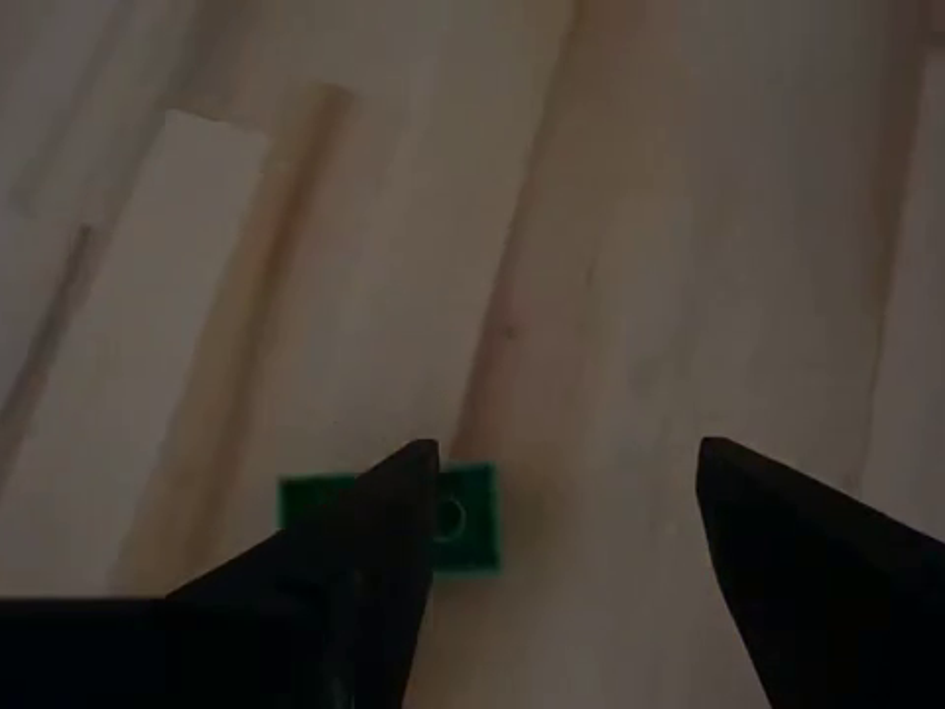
How far off is the green block from the hand's fingertips? roughly 88 mm
